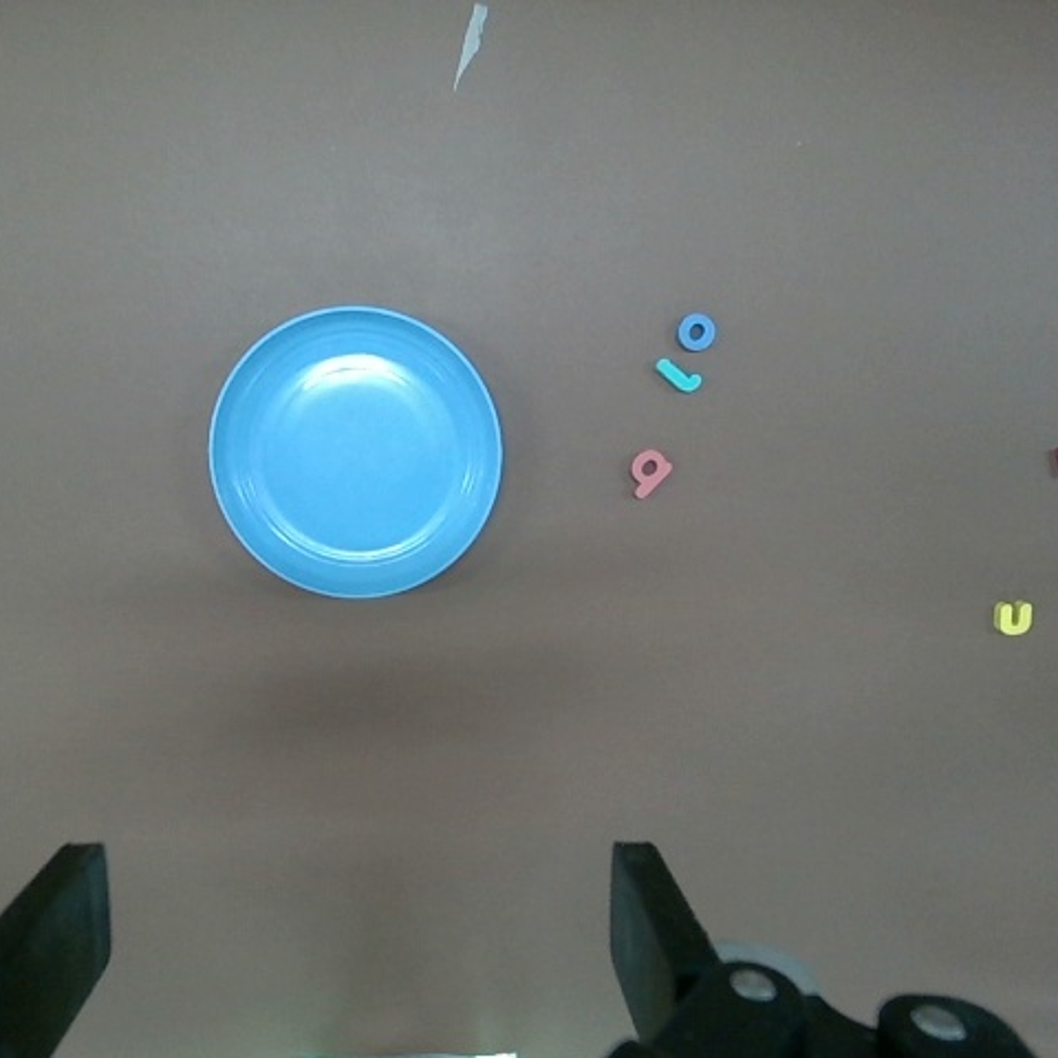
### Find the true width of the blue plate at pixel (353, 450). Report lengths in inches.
7.9 inches

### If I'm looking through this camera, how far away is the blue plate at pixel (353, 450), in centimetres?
59.7 centimetres

